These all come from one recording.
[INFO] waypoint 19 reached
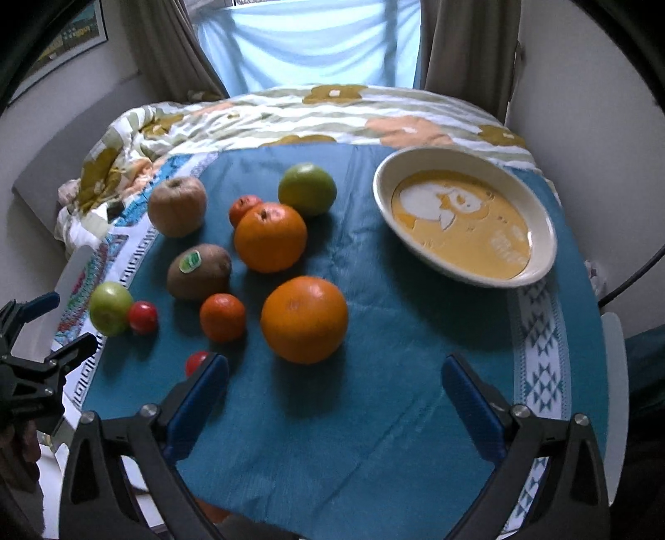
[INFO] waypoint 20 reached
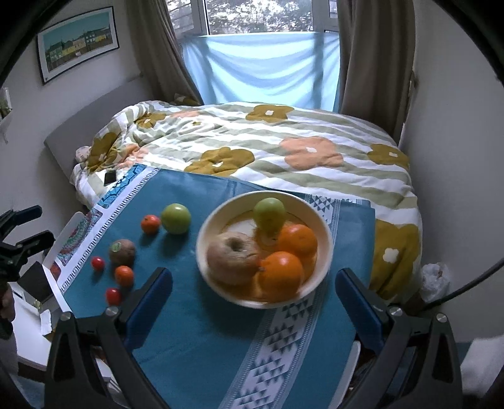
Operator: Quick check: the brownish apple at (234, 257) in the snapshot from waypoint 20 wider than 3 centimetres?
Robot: Yes
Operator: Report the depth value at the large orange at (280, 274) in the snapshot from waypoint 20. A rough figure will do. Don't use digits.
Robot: Twenty-one centimetres
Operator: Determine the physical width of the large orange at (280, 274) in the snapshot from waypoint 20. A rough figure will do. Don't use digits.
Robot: Five centimetres
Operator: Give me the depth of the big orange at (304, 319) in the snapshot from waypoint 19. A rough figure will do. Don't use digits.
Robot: Fifteen centimetres
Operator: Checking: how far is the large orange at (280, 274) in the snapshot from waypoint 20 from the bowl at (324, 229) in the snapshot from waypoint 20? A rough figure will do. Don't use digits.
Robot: Eleven centimetres
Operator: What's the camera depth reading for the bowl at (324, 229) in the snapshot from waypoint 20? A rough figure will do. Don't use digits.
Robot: Twenty-eight centimetres
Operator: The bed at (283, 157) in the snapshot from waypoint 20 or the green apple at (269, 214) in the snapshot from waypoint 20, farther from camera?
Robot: The bed
